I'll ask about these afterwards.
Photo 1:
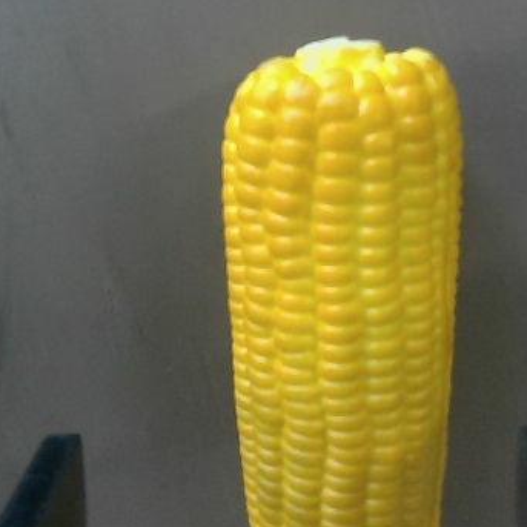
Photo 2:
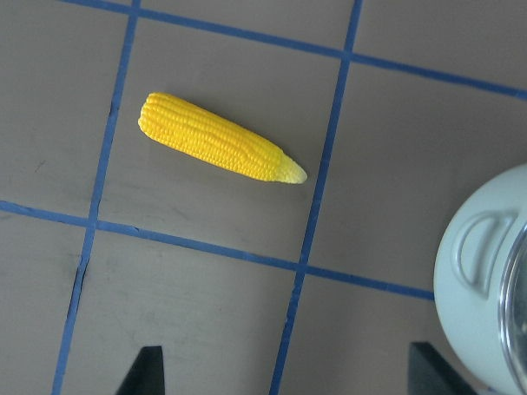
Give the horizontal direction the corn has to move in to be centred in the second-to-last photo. left
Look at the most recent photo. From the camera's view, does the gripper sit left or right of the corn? right
